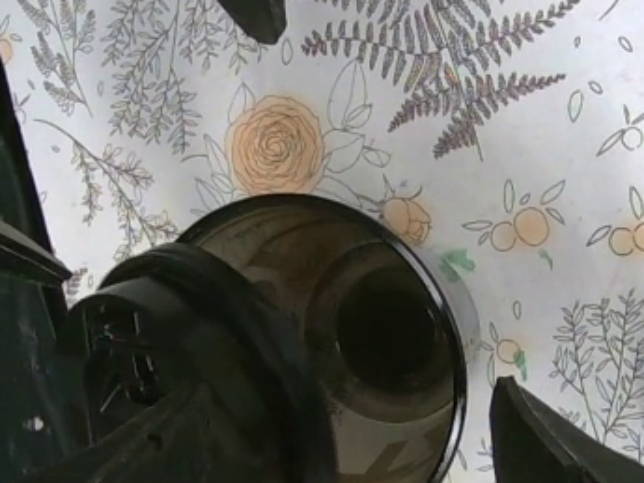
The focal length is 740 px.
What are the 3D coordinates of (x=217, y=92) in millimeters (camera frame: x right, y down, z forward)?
(-40, -57, 289)

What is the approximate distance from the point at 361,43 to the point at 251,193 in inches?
2.69

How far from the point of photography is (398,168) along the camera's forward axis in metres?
0.262

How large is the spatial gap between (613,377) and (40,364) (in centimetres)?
24.1

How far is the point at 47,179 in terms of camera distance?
1.057ft

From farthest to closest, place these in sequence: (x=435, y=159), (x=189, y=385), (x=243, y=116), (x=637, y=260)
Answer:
(x=243, y=116) → (x=435, y=159) → (x=637, y=260) → (x=189, y=385)

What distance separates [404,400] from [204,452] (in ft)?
0.419

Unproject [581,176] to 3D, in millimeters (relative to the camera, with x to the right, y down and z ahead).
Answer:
(85, -21, 237)

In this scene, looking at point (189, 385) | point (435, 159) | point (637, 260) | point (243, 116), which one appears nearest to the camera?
point (189, 385)

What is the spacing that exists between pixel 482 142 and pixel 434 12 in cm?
4.8

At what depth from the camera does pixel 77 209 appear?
31.6 centimetres

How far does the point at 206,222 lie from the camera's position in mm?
184

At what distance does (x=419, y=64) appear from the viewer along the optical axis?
0.258m

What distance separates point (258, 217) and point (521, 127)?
10.7 centimetres

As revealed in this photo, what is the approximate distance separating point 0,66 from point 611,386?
0.935 feet

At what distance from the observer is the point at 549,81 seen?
9.50 inches

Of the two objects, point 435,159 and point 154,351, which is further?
point 435,159

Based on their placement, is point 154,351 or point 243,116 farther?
point 243,116

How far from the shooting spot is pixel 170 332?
0.157m

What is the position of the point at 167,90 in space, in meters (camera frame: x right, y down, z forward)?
(-0.061, -0.059, 0.298)

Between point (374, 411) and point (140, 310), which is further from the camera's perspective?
point (374, 411)

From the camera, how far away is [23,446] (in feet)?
1.094

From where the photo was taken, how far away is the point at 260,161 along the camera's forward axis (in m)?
0.283
